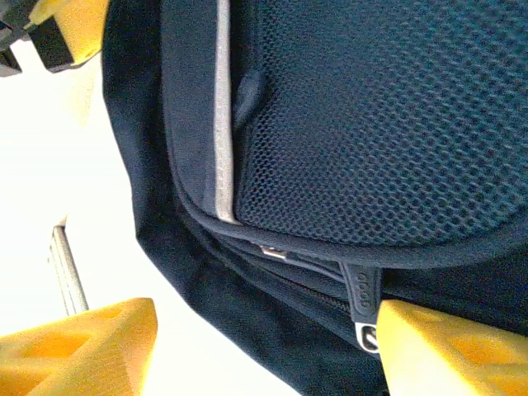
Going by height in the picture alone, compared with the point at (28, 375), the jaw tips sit higher.
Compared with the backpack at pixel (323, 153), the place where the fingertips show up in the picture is lower.
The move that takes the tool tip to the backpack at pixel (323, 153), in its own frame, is 1 inch right, 2 inches up and 1 inch forward.
